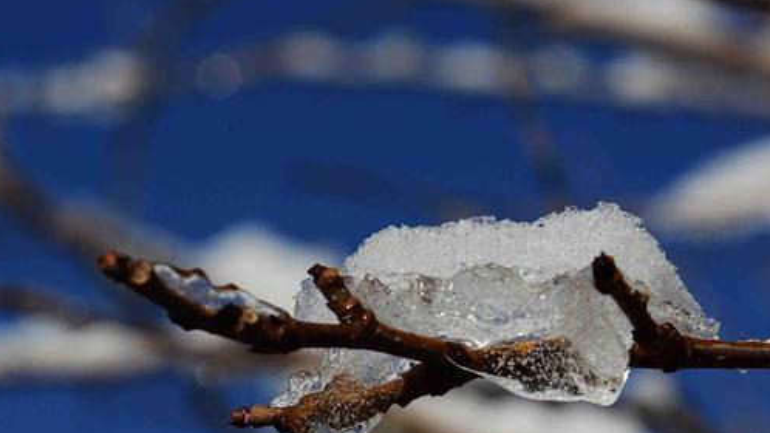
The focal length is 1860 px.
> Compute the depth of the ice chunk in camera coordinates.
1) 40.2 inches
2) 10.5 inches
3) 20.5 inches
2
